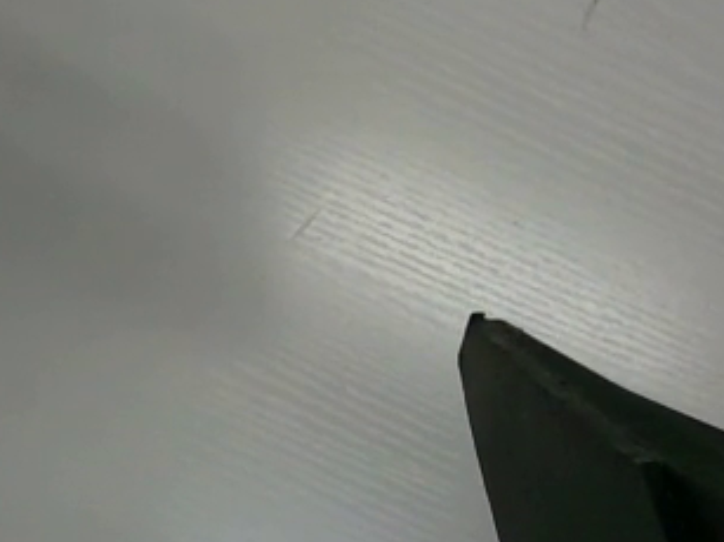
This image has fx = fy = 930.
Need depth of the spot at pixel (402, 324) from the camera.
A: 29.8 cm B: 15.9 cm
A
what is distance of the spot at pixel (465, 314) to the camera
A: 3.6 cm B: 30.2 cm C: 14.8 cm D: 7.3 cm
B
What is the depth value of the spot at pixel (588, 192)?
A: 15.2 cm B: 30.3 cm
B
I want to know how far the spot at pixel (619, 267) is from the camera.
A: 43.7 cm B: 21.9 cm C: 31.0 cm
C
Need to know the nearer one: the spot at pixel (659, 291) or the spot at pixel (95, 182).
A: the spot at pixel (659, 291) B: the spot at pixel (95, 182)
B
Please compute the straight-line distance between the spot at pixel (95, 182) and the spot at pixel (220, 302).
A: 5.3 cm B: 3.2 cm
A
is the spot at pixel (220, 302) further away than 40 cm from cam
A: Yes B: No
B
